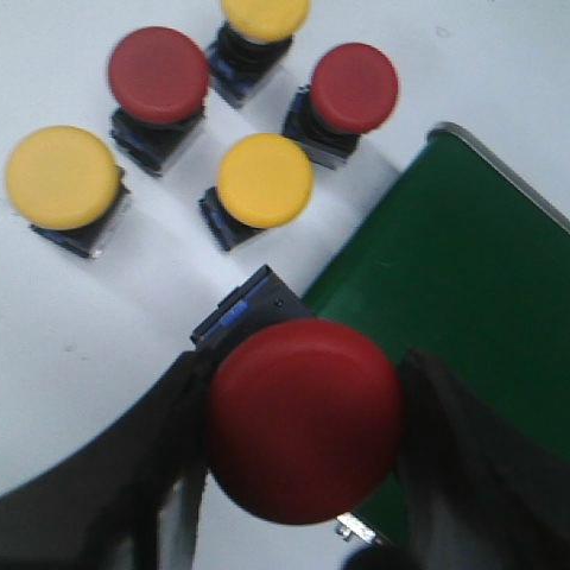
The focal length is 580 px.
The physical width of the big red button comes out to 37 millimetres.
In the comparison between the white table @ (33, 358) and the big red button, the closer to the camera is the big red button.
The white worktop is at a depth of 268 millimetres.
In this image, the depth of the green belt is roughly 247 millimetres.
